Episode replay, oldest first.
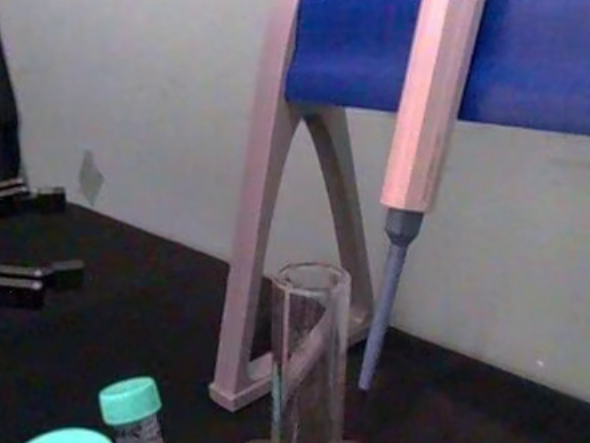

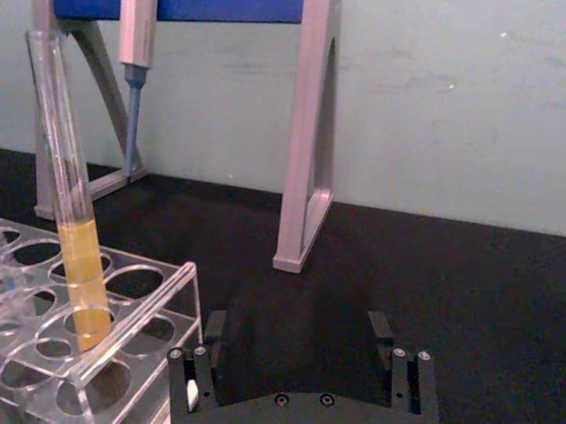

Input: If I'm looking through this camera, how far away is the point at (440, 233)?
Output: About 39.0 centimetres
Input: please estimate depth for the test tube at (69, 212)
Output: About 17.7 centimetres
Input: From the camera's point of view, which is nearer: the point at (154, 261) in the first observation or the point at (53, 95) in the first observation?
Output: The point at (154, 261) in the first observation
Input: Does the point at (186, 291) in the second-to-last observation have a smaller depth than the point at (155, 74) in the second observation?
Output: No
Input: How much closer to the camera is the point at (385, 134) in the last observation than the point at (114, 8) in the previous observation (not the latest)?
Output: 30.1 centimetres
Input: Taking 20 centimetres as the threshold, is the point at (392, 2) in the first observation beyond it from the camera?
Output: Yes
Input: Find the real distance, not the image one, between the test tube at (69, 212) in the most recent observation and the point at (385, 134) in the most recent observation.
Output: About 34.4 centimetres
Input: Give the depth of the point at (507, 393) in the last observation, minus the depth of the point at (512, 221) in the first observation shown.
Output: -22.9 centimetres
